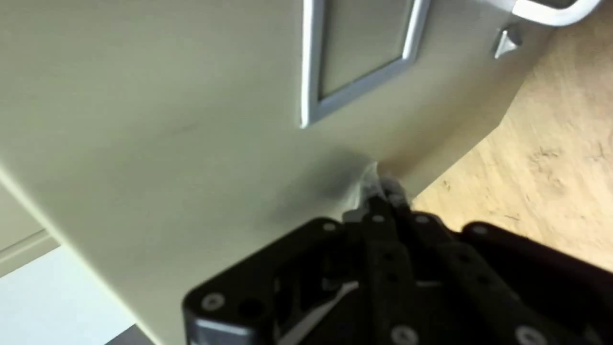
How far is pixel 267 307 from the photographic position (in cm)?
8.8

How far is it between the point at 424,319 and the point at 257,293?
41 millimetres

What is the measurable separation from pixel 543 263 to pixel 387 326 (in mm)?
60

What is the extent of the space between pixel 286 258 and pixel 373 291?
1.14 inches

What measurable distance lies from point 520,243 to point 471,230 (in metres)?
0.014

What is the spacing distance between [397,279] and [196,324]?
49 mm

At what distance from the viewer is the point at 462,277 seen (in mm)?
90

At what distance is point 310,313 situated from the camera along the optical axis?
0.375 ft

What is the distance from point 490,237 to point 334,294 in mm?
55

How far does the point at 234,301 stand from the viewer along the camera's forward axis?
0.087 meters

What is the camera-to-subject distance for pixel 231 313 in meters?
0.085

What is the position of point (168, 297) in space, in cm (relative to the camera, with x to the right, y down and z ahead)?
(-5.2, 4.6, 13.1)

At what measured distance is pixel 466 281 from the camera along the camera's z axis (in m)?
0.088

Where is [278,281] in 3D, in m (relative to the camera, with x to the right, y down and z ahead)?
(-0.008, 0.030, 0.097)

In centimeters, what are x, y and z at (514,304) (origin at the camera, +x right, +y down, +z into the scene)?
(4.6, 2.9, 7.8)

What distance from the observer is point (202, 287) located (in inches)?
3.62

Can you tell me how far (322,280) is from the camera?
0.125 meters

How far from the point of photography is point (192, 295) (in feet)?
0.291
